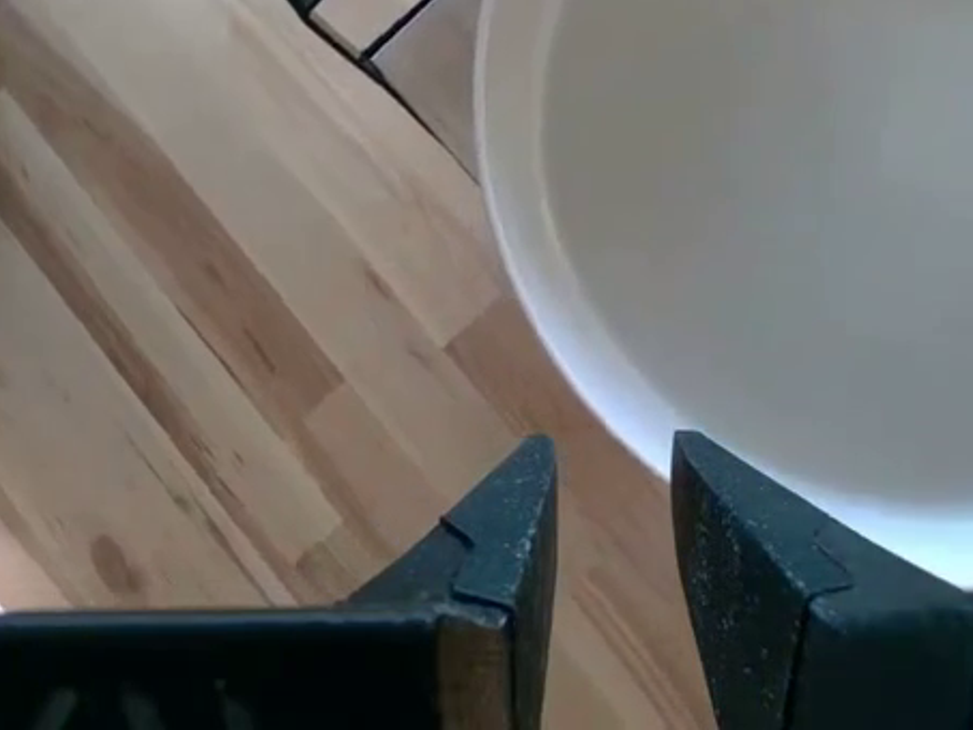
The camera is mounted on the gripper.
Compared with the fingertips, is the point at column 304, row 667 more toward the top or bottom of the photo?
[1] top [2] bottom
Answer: 2
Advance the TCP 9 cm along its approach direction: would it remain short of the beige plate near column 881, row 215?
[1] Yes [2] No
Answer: 2
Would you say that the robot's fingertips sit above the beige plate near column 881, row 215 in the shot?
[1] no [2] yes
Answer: 1
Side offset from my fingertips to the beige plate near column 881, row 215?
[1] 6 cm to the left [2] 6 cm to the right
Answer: 2
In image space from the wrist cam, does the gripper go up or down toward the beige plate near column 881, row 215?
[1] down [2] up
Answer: 2
